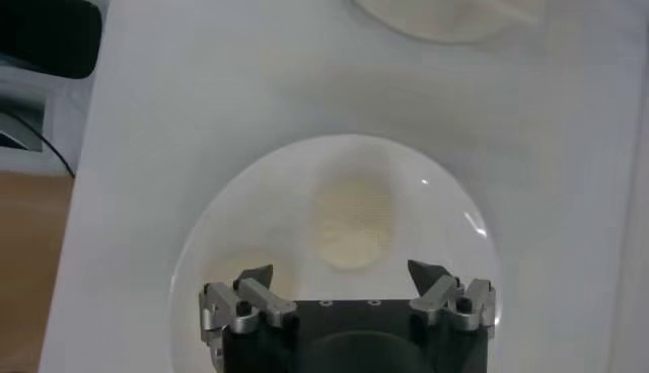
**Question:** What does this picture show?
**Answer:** A robot gripper is held over a round plate with a pale, cream-coloured patch or item on it, on a pale tabletop.

**Question:** Looking at this photo, what's the depth of the point seen at (352, 223)?
**Answer:** Close to 33 centimetres.

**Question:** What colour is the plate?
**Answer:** The plate is white.

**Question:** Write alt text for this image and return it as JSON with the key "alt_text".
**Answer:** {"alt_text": "View down past a black and grey gripper to a glossy round plate on a light table, with a blurry cream-coloured shape on the plate."}

